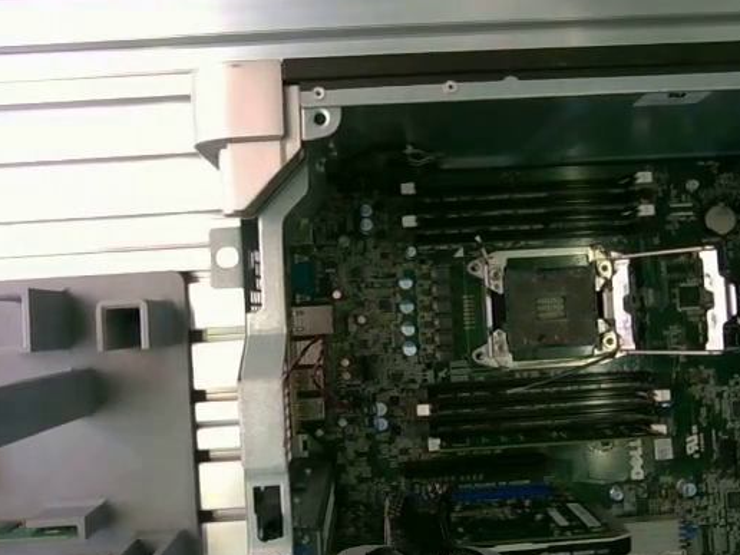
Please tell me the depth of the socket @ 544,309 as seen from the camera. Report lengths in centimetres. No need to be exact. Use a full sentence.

The socket @ 544,309 sits 36 centimetres from the camera.

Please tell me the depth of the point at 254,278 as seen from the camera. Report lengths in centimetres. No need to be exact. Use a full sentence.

The point at 254,278 sits 23 centimetres from the camera.

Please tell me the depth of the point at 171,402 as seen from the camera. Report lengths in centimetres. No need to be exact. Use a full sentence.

The point at 171,402 sits 37 centimetres from the camera.

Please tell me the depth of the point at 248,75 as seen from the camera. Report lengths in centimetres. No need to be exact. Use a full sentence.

The point at 248,75 sits 21 centimetres from the camera.

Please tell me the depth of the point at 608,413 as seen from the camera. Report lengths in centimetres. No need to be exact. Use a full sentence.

The point at 608,413 sits 35 centimetres from the camera.

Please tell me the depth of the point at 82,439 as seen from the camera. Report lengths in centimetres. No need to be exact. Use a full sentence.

The point at 82,439 sits 37 centimetres from the camera.

